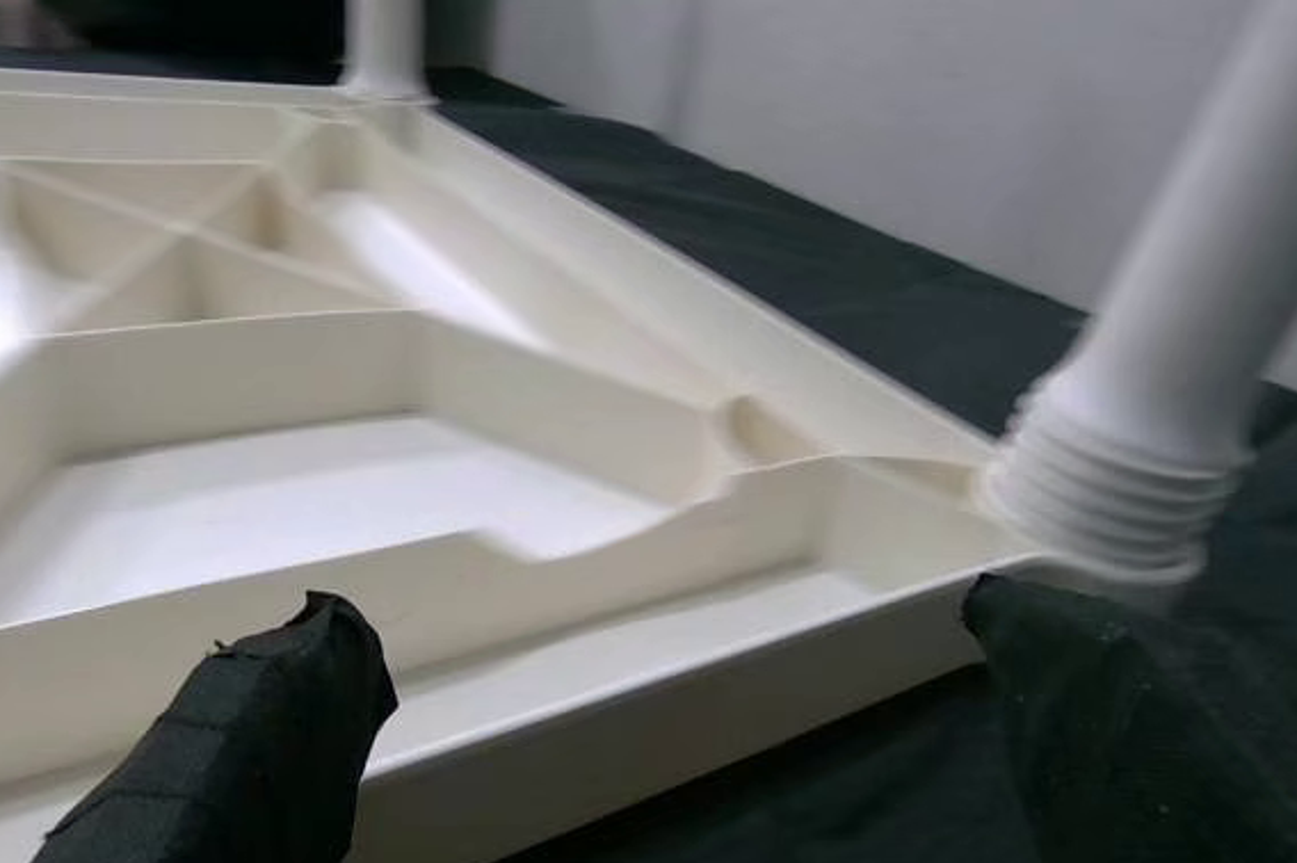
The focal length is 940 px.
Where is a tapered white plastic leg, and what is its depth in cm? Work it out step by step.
Location: (366, 78)
Edge pixels: (348, 51), (423, 51)
Size in pixels = 423 − 348 = 75 px
True size ≈ 4.1 cm
Depth = focal length × true size / size in pixels = 940 × 4.1 / 75 = 51.4 cm
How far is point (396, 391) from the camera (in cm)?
29.0
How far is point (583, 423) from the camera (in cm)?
27.5
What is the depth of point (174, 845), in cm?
6.0
